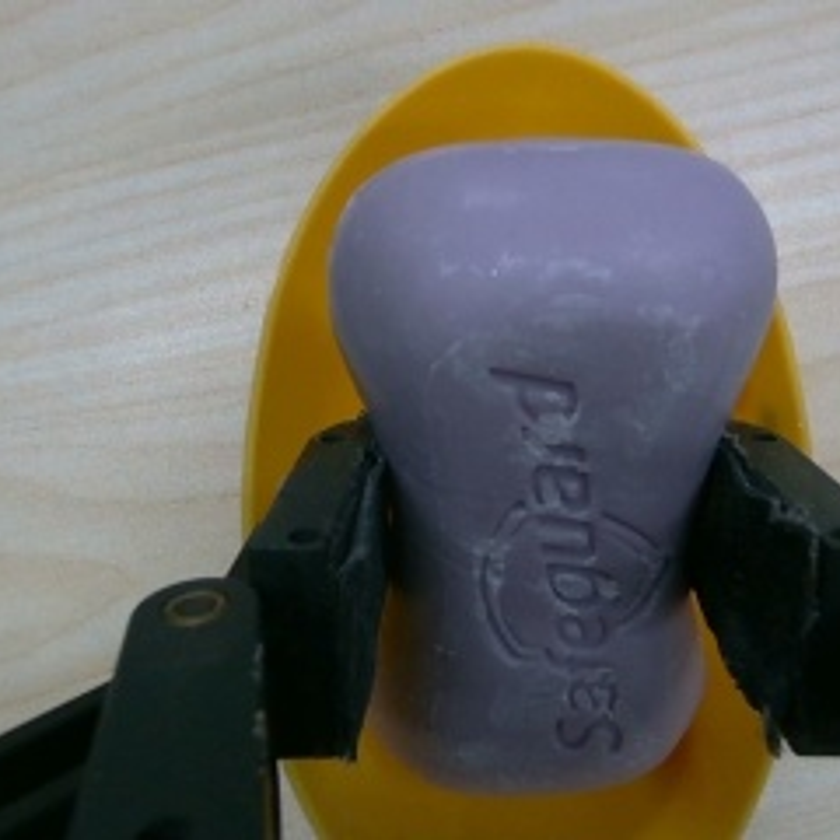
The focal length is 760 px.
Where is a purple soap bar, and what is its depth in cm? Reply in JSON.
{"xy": [554, 264], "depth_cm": 7.6}
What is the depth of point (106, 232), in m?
0.15
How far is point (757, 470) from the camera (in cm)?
8.5
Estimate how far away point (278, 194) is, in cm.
15.7
